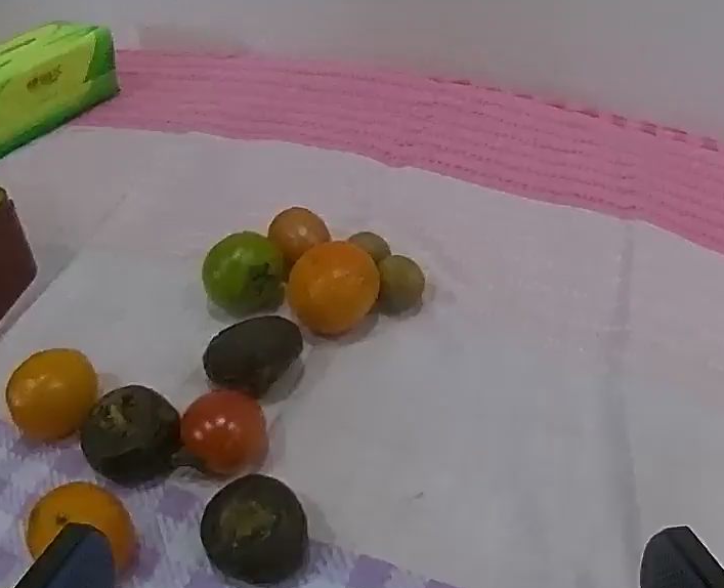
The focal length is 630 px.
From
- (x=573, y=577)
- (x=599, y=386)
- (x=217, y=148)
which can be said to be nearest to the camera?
(x=573, y=577)

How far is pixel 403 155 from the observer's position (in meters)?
0.395

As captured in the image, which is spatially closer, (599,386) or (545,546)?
(545,546)

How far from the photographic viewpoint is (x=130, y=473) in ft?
0.689

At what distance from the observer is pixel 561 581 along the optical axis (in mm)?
192

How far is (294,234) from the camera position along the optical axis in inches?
11.39

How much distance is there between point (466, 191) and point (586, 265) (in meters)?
0.087

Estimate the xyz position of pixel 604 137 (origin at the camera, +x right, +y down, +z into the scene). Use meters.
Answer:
(0.174, -0.116, 0.425)

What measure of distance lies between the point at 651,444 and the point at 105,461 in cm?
21.2

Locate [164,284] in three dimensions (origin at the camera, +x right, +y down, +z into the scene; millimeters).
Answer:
(-97, -6, 302)

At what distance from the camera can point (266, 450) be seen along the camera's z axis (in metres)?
0.227

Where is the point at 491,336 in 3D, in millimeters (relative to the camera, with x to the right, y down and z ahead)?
(58, 19, 279)

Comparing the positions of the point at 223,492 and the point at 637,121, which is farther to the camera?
the point at 637,121

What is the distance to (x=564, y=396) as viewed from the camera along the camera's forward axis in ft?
0.831

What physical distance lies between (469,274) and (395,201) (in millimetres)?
71

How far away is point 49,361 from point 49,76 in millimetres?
293

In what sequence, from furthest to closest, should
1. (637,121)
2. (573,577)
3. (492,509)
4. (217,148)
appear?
(637,121)
(217,148)
(492,509)
(573,577)

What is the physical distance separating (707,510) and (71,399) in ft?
0.826

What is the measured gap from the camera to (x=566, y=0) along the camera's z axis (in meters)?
0.416

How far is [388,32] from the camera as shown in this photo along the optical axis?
479 mm

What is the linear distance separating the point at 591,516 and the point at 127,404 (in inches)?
6.94

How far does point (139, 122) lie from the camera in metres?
0.439

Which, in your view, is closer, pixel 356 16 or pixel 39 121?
pixel 39 121
